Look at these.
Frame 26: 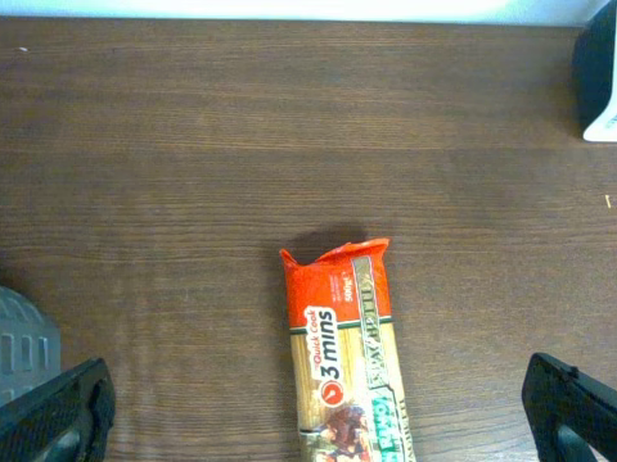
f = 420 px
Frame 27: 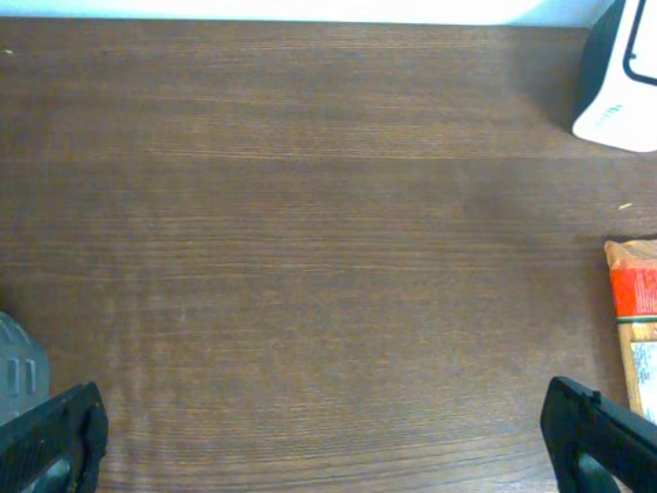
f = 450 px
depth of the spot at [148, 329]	35.4 centimeters
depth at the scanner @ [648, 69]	37.2 centimeters
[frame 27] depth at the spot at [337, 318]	36.7 centimeters
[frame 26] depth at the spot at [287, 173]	39.6 centimeters
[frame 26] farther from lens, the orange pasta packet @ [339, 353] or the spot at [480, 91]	The spot at [480, 91]
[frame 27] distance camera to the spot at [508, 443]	35.2 centimeters
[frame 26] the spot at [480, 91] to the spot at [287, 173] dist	22.1 centimeters
